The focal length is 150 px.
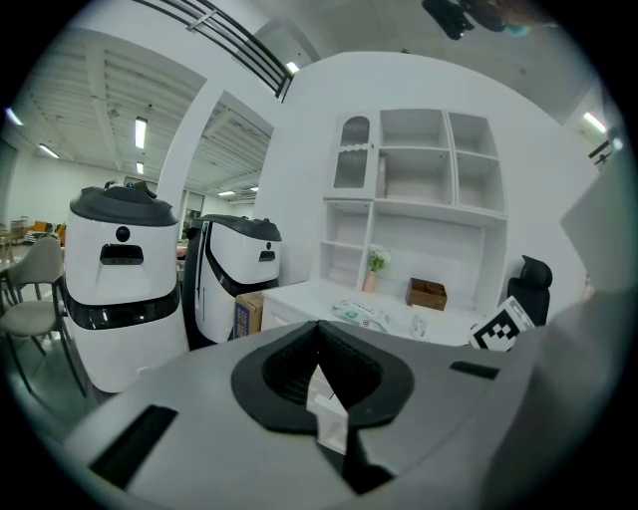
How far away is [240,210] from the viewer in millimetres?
4616

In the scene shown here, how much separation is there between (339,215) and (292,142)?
97.7cm

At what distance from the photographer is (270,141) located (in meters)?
1.50

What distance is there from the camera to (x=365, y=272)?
81.8 centimetres

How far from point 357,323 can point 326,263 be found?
58.4 cm

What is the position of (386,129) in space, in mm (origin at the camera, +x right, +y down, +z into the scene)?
(493, -869, 838)

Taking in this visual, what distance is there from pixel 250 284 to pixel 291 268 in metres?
0.41

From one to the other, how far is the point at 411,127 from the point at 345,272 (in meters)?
1.12

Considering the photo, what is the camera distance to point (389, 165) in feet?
2.75

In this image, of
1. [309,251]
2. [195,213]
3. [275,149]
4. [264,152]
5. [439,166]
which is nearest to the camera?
[439,166]

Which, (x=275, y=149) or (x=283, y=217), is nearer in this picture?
(x=283, y=217)

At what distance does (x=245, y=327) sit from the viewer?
61.2cm

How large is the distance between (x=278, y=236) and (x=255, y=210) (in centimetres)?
67.2

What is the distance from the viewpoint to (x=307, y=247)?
1.16m

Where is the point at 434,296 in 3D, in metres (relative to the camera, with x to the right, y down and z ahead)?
(0.577, 0.221, 0.614)

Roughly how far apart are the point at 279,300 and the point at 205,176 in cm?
490.7

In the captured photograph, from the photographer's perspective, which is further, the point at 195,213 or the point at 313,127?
the point at 195,213

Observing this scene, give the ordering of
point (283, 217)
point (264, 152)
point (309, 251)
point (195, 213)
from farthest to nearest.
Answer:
point (195, 213), point (264, 152), point (283, 217), point (309, 251)

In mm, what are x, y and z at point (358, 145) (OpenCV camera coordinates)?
(241, -617, 751)

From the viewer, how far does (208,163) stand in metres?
2.79

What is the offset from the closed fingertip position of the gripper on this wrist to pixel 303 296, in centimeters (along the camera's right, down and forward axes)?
(-6.6, 13.9, 51.7)

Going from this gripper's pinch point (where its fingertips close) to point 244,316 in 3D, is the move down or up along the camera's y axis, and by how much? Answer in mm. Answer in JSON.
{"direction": "down", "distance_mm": 241}

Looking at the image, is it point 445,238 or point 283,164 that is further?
point 283,164

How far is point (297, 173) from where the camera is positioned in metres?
1.25

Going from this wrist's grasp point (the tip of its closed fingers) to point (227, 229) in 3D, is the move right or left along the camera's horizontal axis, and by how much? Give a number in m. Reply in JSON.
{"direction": "left", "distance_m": 0.538}

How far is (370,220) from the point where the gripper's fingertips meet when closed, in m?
0.72

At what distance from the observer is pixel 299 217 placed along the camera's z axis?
1212 millimetres
